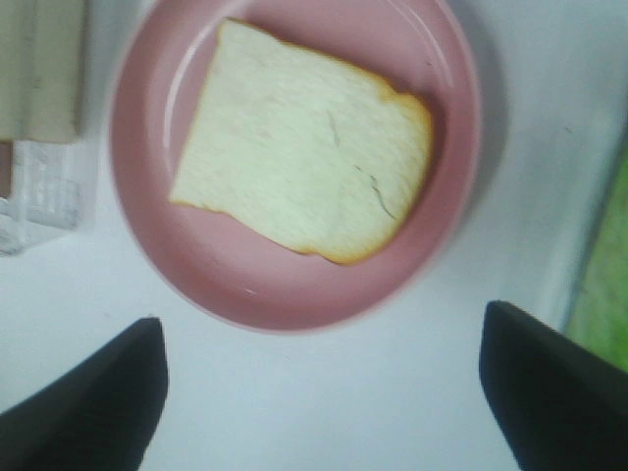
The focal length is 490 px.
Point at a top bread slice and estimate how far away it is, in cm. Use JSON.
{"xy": [306, 147], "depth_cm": 24.1}
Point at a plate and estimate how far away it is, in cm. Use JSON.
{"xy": [247, 280], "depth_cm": 28.5}
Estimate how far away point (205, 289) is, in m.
0.283
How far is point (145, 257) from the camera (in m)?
0.283
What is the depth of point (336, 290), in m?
0.268
